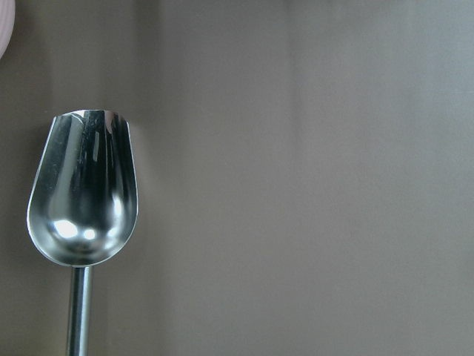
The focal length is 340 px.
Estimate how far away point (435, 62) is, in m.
0.37
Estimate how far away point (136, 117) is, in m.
0.35
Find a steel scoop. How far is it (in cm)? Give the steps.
Position in the image: (83, 207)
Edges: (26, 217), (125, 242)
Apparent span = √((125 - 26)² + (242 - 217)²) = 102 px
Physical span ≈ 9.1 cm
Distance from the camera = focal length × physical span / apparent span = 340 × 9.1 / 102 = 30.3 cm
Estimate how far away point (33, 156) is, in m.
0.35
